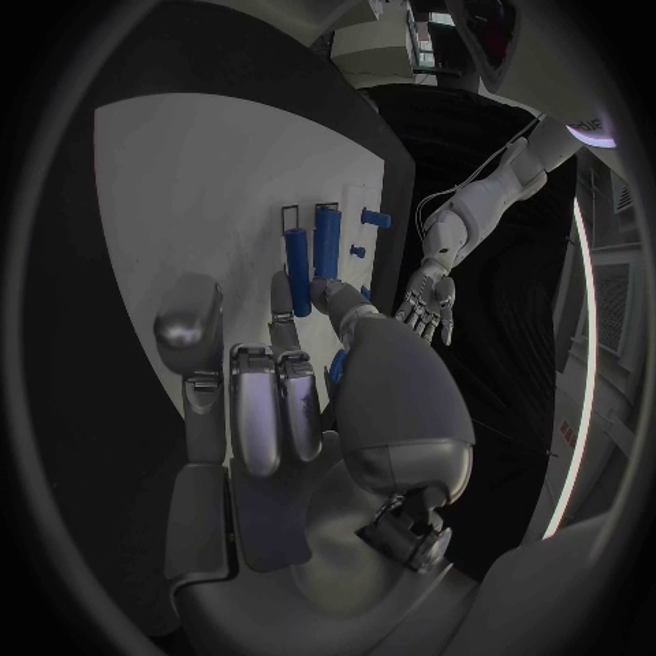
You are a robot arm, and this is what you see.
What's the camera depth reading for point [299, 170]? 5.7 in
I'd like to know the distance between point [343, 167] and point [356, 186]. 1.6 in
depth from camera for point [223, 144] 3.3 in
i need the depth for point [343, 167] 7.7 in
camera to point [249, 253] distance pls 5.1 in
